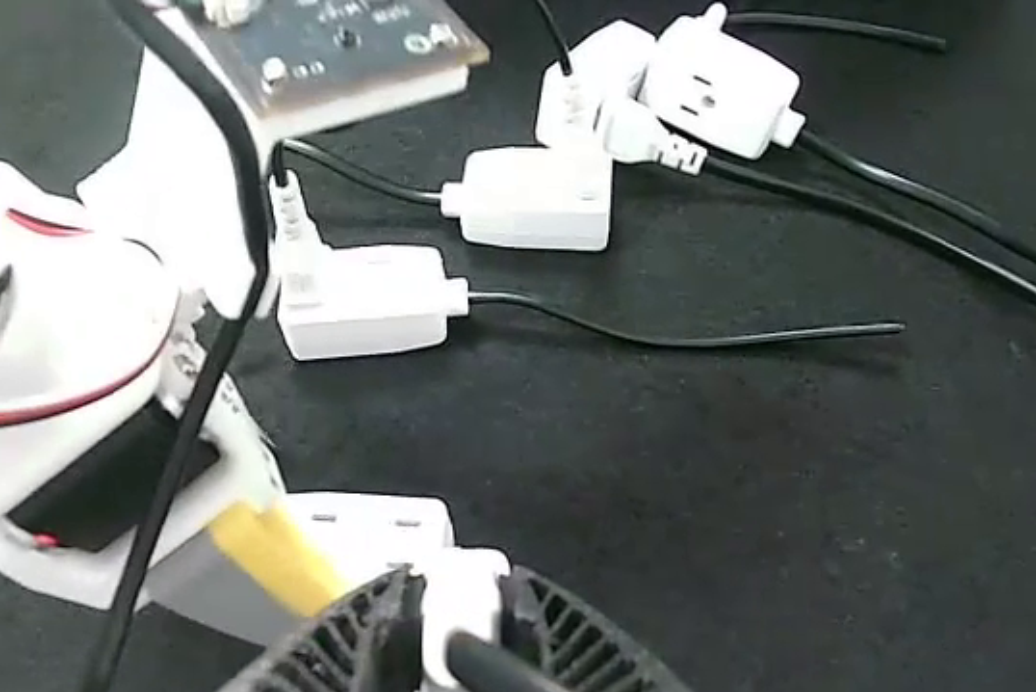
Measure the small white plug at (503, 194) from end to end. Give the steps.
Real size: about 5.4 cm
Edge pixels: (444, 192), (611, 199)
Size in the image = sqrt((611 - 444)^2 + (199 - 192)^2) = 167 px
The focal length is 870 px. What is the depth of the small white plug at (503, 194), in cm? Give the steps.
Distance = focal length * real size / size in the image = 870 * 5.4 / 167 = 28.1 cm
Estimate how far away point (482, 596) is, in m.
0.123
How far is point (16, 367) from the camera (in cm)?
13.6
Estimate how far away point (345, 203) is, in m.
0.297
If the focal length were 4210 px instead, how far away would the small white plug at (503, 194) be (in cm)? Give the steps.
Distance = focal length * real size / size in the image = 4210 * 5.4 / 167 = 136.1 cm
